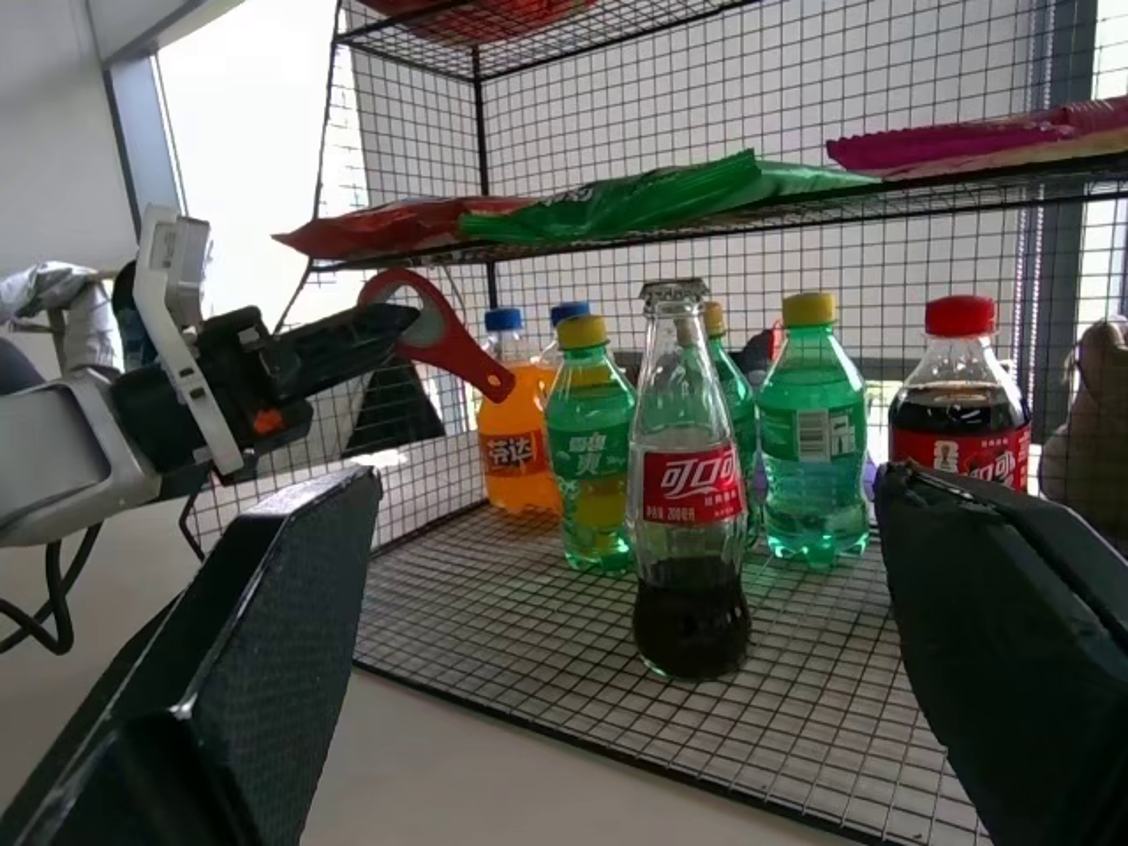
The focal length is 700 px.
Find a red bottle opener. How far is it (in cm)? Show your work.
Position in the image: (436, 339)
Endpoints: (412, 360), (458, 320)
Size in pixels = √((458 − 412)² + (360 − 320)²) = 61 px
Actual size ≈ 3.9 cm
Depth = focal length × actual size ÷ size in pixels = 700 × 3.9 ÷ 61 = 44.8 cm
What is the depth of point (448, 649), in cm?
35.8
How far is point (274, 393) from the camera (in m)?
0.301
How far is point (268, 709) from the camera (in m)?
0.065
